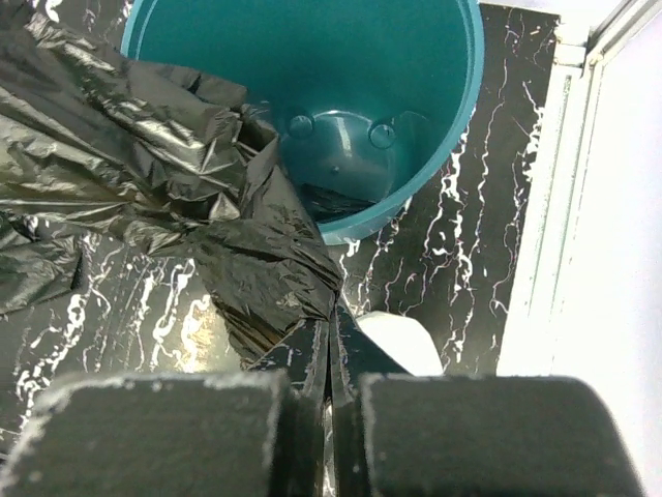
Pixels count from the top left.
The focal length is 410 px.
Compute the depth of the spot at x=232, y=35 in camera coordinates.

Depth: 36.8 cm.

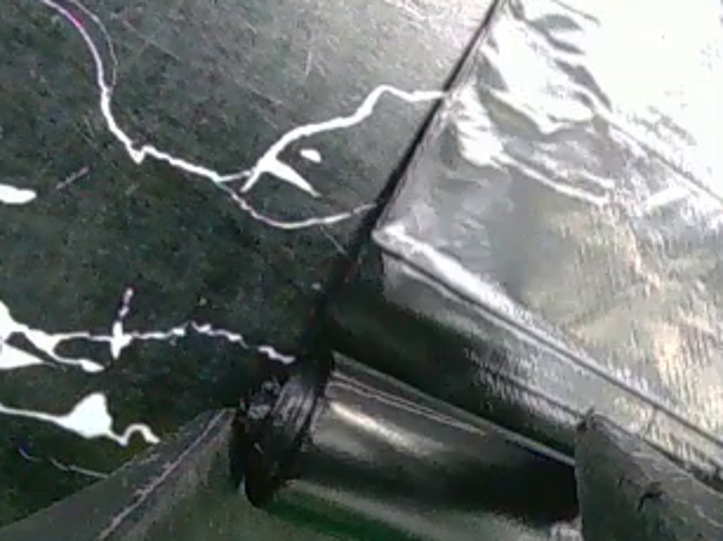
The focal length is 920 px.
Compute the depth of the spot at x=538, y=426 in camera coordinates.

Depth: 16.7 cm.

